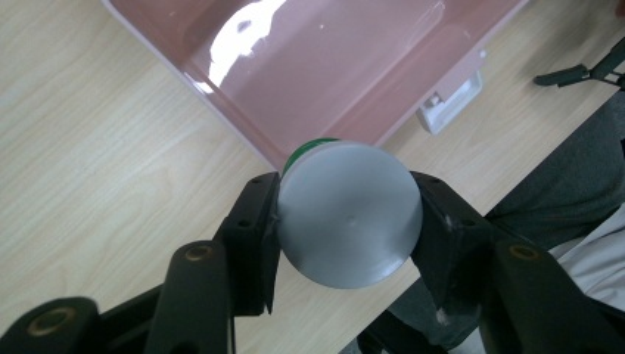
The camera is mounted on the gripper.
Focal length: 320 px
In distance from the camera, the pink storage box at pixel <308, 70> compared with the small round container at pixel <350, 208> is farther.
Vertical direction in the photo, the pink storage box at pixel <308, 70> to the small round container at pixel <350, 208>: down.
